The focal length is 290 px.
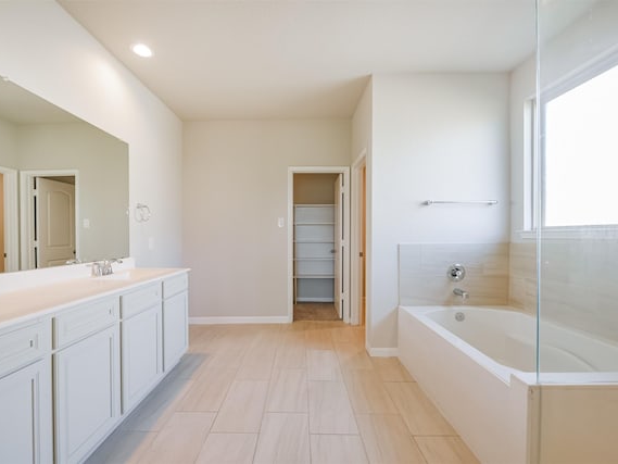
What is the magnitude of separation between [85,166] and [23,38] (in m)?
0.75

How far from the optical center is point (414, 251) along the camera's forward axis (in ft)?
8.80

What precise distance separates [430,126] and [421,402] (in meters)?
2.26

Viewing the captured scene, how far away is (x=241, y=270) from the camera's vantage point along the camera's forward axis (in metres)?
3.64

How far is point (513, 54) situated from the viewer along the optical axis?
2442mm

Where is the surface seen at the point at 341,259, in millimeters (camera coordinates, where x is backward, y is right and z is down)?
(-3780, 413, 353)

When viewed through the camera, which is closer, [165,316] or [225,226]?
[165,316]

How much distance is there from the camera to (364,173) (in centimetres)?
370

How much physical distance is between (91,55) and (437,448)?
132 inches

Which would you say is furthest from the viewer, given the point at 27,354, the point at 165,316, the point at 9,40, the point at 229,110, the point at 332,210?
the point at 332,210

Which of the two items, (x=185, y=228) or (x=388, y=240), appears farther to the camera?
(x=185, y=228)

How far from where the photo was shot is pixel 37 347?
1.08 meters

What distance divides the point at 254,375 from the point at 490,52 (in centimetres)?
324

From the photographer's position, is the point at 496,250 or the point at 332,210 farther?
the point at 332,210

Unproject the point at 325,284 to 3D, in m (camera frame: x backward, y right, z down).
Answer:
(-4.84, 0.26, 0.87)

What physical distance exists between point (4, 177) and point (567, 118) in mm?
3011

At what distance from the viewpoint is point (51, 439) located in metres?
1.12

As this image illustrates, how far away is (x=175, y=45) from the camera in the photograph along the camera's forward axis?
216cm

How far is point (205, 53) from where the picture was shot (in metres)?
2.27

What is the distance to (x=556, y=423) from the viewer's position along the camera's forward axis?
1195 millimetres

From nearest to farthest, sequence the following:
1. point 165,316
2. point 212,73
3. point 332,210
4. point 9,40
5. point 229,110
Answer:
1. point 9,40
2. point 165,316
3. point 212,73
4. point 229,110
5. point 332,210

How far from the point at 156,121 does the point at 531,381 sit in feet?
11.6

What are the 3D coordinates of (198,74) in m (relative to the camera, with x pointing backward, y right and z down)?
(-2.56, -1.01, -1.43)
